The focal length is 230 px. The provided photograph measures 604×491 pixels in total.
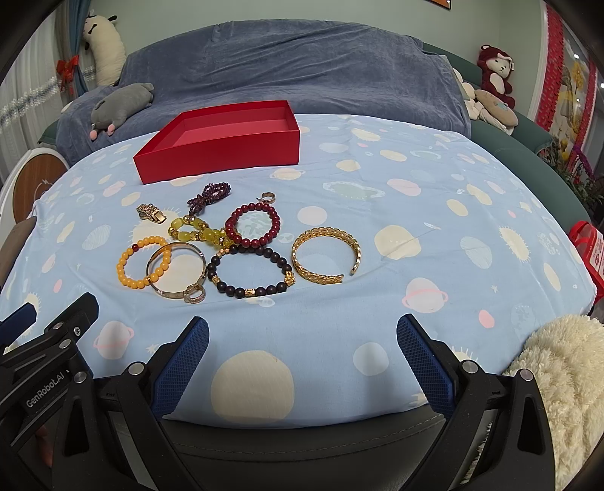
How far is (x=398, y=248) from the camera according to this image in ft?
0.678

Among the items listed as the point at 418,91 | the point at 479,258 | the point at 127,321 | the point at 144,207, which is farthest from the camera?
the point at 418,91

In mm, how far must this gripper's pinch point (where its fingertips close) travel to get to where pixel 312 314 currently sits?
34

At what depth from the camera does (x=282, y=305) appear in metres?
0.166

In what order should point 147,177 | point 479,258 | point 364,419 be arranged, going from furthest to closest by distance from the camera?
point 147,177 → point 479,258 → point 364,419

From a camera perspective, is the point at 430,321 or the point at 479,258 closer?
the point at 430,321

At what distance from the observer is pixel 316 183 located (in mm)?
275

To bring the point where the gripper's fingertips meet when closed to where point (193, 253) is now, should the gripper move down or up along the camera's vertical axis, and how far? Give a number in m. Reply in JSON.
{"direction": "up", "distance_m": 0.037}

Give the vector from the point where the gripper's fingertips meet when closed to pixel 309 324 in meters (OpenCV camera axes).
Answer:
(0.003, 0.012, 0.027)

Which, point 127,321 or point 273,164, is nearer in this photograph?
point 127,321

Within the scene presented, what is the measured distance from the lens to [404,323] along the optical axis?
105 millimetres

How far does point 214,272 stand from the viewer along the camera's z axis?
0.180m

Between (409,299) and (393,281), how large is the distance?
0.021 metres

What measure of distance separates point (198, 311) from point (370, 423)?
0.469 feet

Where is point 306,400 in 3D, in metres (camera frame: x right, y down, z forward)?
(0.002, 0.088, 0.122)

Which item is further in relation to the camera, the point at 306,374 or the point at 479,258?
the point at 479,258

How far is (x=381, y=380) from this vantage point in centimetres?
12.9

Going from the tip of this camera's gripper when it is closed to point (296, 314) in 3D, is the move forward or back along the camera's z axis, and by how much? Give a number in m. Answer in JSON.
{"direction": "forward", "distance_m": 0.032}

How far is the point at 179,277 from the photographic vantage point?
0.587 feet

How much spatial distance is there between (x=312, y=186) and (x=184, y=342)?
0.229 metres

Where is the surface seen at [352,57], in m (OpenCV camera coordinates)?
(0.284, -1.125, 0.968)

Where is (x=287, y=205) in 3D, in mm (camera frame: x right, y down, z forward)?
(-16, -52, 244)

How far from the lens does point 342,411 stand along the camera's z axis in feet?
0.384

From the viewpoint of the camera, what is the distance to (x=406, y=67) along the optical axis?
3.192ft

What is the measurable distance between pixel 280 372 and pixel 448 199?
0.293 m

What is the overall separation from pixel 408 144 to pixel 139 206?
18.70 inches

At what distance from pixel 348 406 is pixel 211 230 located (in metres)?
0.177
